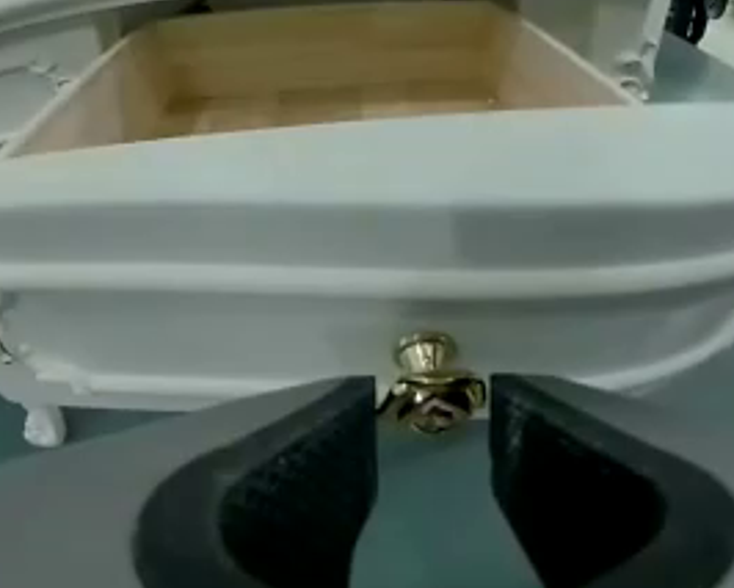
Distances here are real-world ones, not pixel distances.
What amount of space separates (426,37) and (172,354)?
1.057 ft

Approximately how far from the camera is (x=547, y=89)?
234 mm

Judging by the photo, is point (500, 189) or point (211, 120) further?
point (211, 120)

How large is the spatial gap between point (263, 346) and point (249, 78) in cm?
30.4

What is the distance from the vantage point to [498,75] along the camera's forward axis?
31.0 cm

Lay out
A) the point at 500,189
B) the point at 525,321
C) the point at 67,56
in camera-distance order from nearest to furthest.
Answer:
the point at 500,189
the point at 525,321
the point at 67,56

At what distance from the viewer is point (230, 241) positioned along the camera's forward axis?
0.10 metres

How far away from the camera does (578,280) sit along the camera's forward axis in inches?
3.92

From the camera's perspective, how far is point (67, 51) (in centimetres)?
25.7

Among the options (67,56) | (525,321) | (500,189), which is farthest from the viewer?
(67,56)

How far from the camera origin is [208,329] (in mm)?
120

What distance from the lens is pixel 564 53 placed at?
0.666ft

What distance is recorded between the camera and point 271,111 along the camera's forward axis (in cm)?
32.8

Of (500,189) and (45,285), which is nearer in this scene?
(500,189)

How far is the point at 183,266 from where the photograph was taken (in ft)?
0.35

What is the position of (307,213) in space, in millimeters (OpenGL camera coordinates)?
(-14, 18, -95)

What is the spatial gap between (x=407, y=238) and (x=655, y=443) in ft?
0.21

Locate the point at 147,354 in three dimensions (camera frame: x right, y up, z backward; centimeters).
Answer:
(-6.9, -2.2, -13.1)

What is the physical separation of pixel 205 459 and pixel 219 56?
35.1 centimetres

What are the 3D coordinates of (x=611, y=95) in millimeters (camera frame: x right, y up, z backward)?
(109, 84, -149)

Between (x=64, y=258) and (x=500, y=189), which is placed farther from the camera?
(x=64, y=258)

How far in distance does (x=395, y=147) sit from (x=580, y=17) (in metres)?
0.30

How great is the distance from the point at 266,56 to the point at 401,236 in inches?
12.18
